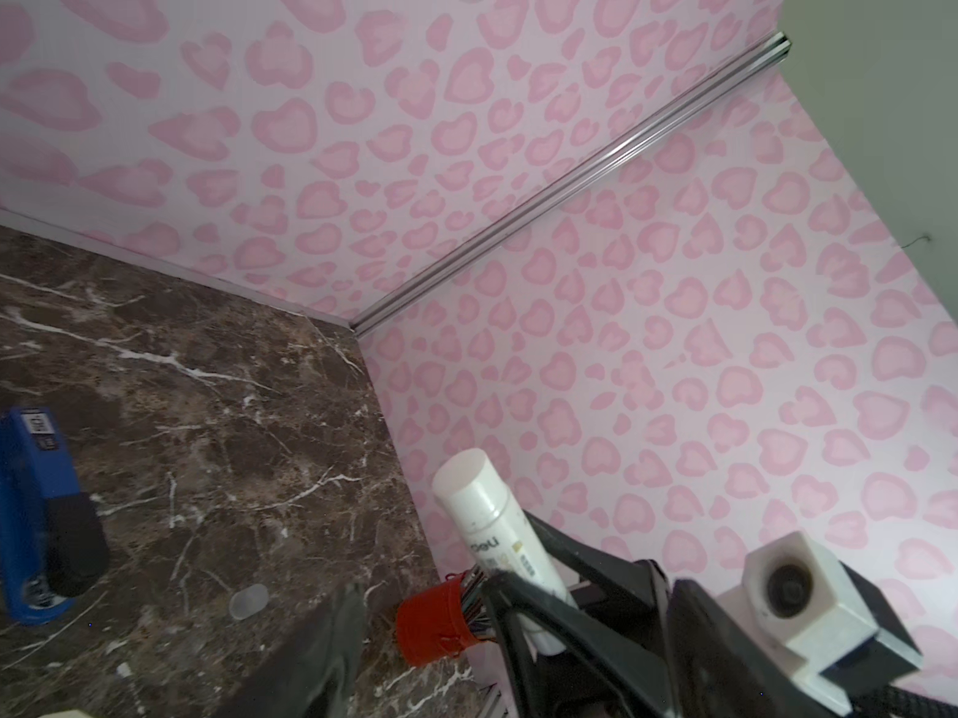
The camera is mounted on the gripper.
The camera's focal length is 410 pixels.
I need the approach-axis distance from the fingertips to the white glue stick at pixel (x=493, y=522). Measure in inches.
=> About 2.0 in, forward only.
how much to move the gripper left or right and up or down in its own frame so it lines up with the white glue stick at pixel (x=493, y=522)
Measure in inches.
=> Aligning the claw with the white glue stick at pixel (x=493, y=522) in the end effector's frame takes 0.2 in to the left and 1.1 in down.
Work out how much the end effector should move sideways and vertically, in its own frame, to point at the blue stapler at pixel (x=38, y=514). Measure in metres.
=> The in-plane displacement from the gripper axis to the blue stapler at pixel (x=38, y=514) amounts to 0.345 m to the left and 0.137 m down.
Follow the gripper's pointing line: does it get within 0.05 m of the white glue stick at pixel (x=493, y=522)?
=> yes
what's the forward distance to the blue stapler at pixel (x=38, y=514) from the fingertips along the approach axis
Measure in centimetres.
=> 16.6 cm ahead.
